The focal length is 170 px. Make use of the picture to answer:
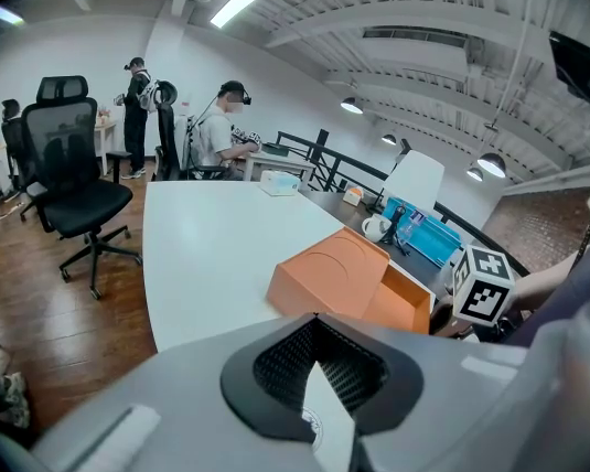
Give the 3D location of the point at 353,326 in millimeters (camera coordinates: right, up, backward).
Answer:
(32, -51, -83)

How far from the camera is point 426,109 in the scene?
2.459m

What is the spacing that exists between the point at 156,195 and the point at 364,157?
17.454 ft

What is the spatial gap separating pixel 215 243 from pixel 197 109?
3102 millimetres

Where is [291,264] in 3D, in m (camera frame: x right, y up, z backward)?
(-0.005, -0.044, -0.260)

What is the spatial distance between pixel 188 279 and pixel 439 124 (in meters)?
4.965

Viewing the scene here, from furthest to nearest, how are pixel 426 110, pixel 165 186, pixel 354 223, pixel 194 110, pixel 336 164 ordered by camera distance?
pixel 426 110 > pixel 194 110 > pixel 336 164 > pixel 354 223 > pixel 165 186

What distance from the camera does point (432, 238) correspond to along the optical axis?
59.1 cm

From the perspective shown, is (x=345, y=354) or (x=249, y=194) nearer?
(x=345, y=354)

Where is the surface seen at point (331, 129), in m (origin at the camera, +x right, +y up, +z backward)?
(0.856, 2.607, -3.597)

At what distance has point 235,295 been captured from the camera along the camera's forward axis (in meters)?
0.255

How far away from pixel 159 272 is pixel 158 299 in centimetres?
5.2

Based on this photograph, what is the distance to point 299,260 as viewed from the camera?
0.271 m

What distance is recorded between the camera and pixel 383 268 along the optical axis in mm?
319

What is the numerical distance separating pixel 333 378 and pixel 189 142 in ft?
4.614

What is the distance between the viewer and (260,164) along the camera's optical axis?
4.636 ft

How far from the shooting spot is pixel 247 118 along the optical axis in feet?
8.614

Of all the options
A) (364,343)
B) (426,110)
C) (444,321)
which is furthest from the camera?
(426,110)

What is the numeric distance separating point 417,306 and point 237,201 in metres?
0.584

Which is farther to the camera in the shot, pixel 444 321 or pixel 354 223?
pixel 354 223

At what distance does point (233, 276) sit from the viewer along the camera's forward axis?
284 millimetres

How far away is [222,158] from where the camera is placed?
111.1 cm

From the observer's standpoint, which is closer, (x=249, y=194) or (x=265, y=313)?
(x=265, y=313)
